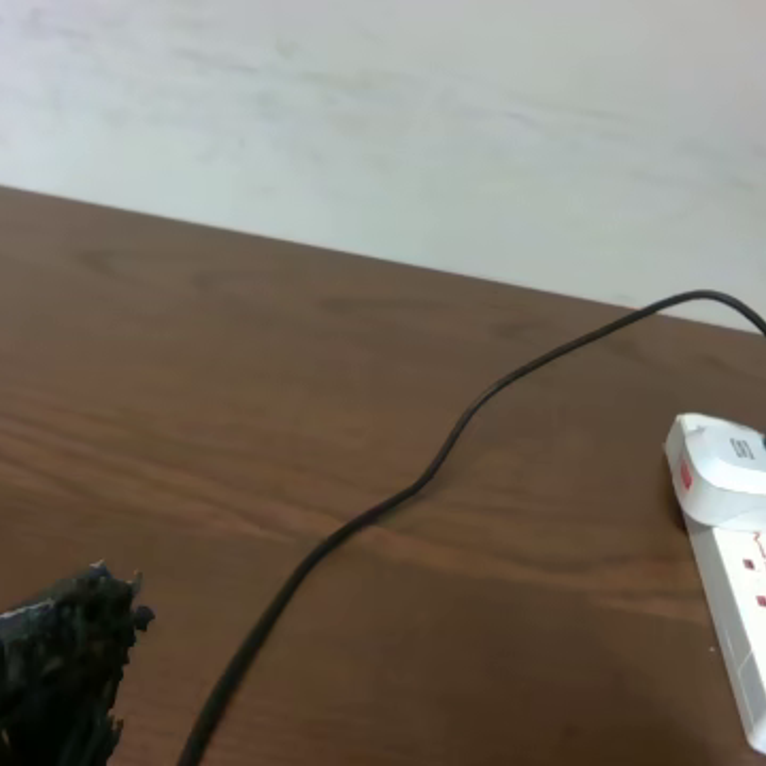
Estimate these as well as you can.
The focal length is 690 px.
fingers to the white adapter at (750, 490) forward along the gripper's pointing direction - 8.1 in
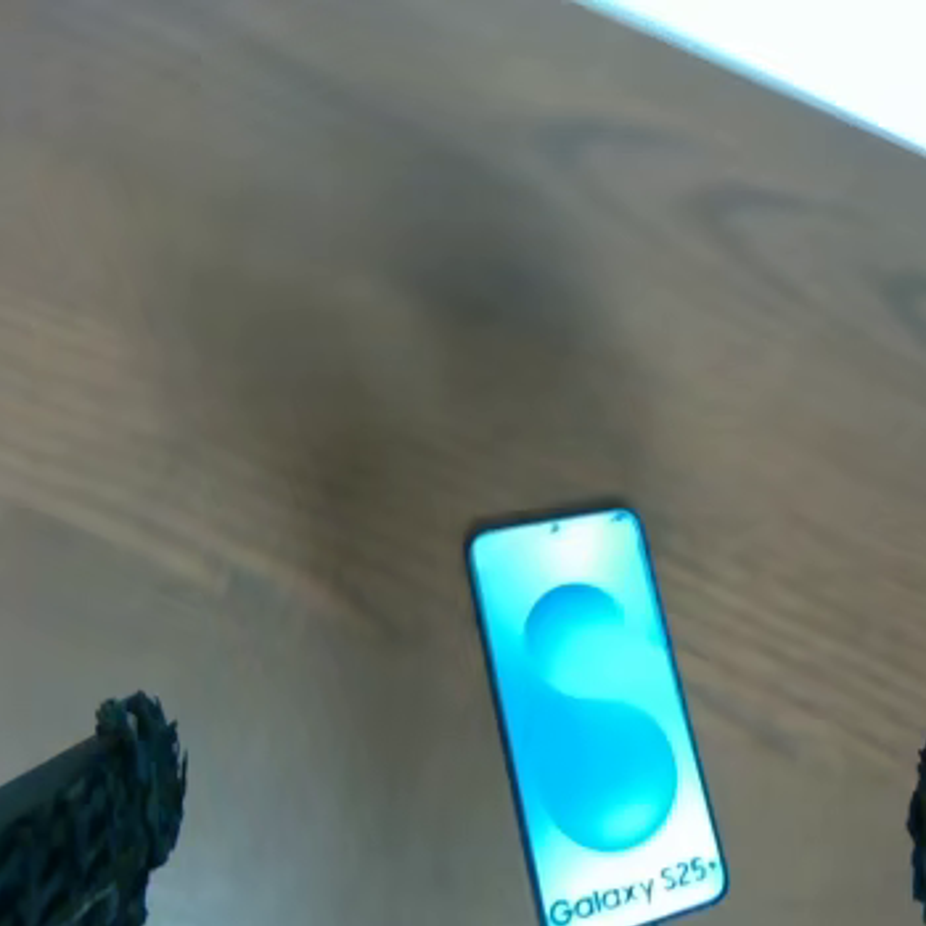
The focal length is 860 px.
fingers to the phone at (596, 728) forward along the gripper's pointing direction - 7.2 in
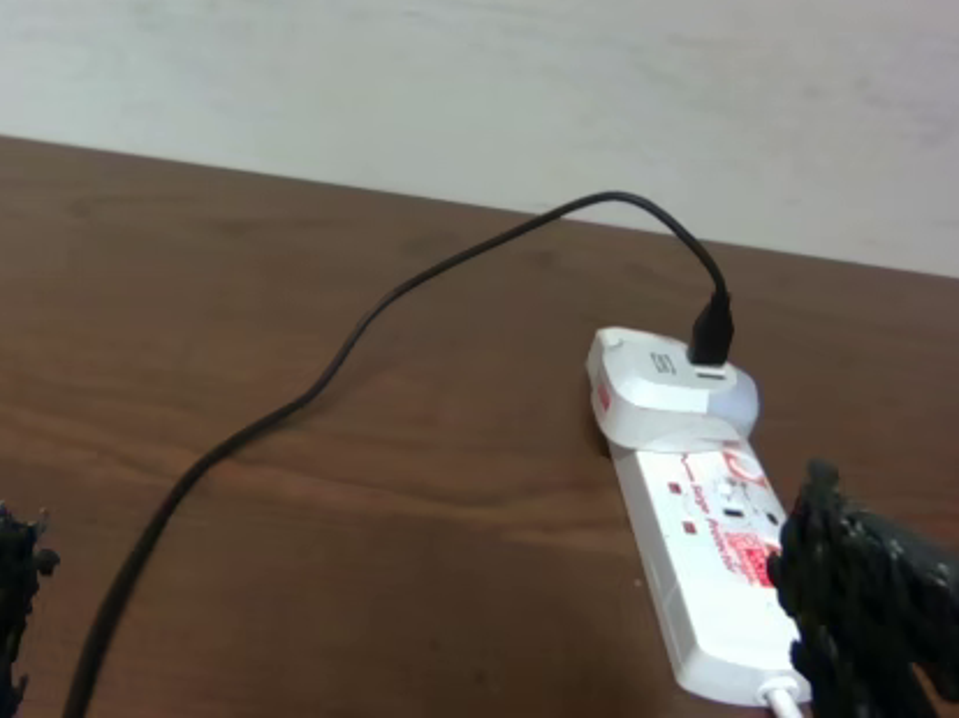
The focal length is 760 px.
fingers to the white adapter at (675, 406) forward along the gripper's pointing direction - 8.1 in
